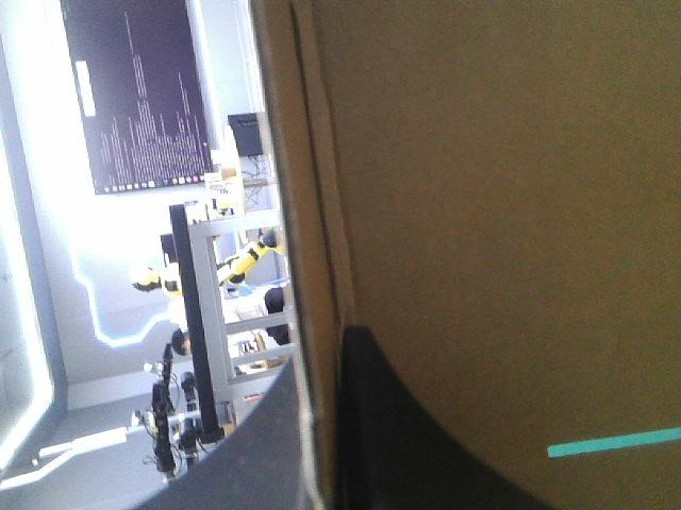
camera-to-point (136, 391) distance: 4.94 metres.
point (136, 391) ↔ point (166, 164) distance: 2.14 metres.
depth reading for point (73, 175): 4.73 metres.
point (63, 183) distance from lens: 4.71 metres.
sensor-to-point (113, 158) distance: 4.77 metres.
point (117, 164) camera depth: 4.78 metres.
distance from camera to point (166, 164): 4.88 metres.
